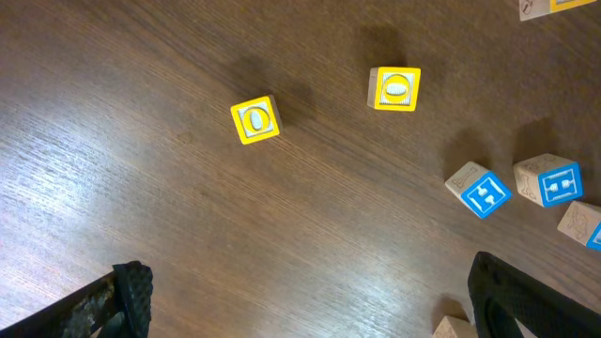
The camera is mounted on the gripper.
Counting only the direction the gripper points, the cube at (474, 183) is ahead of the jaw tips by 13.9 centimeters.
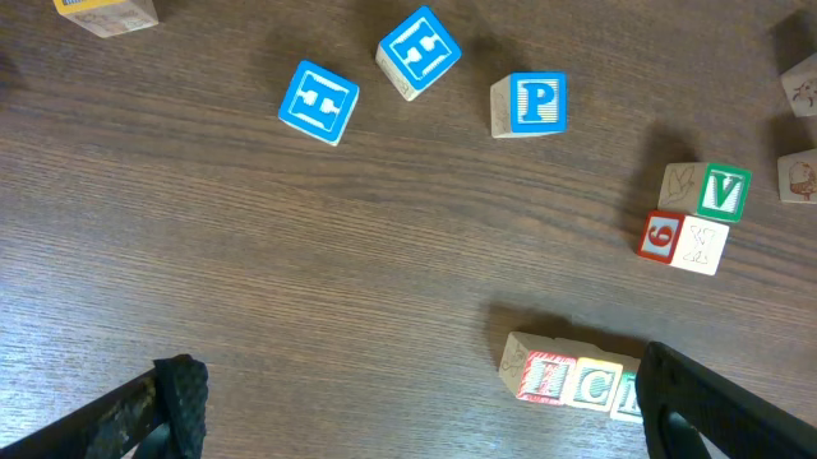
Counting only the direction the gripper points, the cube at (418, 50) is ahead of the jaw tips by 14.9 centimeters.
